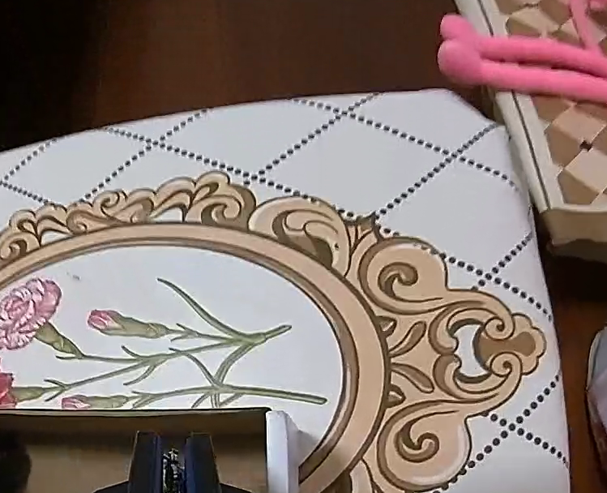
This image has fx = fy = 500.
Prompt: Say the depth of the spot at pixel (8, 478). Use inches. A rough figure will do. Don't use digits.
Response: Seven inches.

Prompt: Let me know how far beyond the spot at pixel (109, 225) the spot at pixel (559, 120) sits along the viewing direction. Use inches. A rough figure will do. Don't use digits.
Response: Eleven inches.

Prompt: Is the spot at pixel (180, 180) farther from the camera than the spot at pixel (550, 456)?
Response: Yes.

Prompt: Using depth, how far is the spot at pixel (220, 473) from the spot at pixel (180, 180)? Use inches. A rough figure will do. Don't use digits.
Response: Six inches.

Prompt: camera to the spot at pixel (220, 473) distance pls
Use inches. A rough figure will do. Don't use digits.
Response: Eight inches.

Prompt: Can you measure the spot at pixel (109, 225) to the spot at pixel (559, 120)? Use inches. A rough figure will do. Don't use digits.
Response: Twenty-one inches.

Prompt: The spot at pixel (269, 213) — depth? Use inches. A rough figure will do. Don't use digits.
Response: Ten inches.

